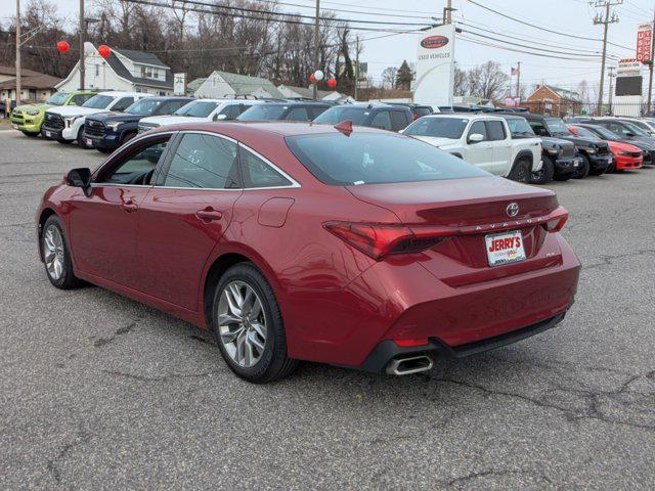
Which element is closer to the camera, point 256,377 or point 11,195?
point 256,377

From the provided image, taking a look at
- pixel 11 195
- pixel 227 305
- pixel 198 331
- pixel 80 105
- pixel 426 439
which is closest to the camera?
pixel 426 439

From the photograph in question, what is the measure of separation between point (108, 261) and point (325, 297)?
2.40m

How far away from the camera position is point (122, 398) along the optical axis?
370 centimetres

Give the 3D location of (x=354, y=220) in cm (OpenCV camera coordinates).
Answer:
(14, -13, 333)

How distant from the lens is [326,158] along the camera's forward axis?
400cm

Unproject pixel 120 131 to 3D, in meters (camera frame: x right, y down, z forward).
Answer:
(-5.70, -3.14, 18.12)

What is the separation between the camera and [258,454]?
3.10 m

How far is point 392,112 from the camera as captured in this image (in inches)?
628

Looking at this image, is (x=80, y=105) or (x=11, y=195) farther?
(x=80, y=105)

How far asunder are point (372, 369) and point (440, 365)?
108 centimetres

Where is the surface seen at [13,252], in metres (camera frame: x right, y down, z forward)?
(-3.57, 0.08, 7.51)

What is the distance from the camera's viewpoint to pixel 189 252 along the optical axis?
418 centimetres

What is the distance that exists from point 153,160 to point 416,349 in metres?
2.67

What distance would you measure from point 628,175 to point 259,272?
801 inches

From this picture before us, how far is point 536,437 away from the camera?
329cm

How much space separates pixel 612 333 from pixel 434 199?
93.0 inches

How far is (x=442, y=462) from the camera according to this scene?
3041 mm

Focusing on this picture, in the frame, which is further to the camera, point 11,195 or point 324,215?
point 11,195

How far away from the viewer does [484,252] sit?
11.5ft

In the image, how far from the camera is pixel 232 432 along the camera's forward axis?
3324mm

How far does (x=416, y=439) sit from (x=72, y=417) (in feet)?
5.88

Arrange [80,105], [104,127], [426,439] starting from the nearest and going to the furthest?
[426,439], [104,127], [80,105]
